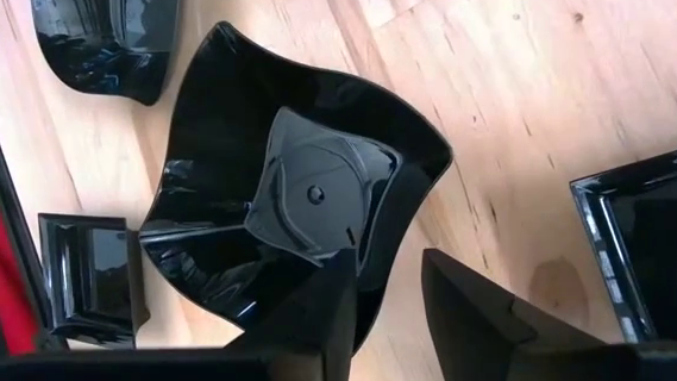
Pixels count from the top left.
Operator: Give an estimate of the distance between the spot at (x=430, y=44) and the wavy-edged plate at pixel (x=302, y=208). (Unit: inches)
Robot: Close to 2.7 in.
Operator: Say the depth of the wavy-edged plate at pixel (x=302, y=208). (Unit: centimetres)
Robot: Roughly 13.1 cm from the viewpoint.
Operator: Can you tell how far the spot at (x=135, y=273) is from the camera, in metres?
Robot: Roughly 0.188 m.
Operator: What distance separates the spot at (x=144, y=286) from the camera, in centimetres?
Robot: 19.3 cm.
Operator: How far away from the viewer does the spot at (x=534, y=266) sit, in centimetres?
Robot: It's roughly 11.9 cm from the lens.
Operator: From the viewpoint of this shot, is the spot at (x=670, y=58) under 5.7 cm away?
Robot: Nope
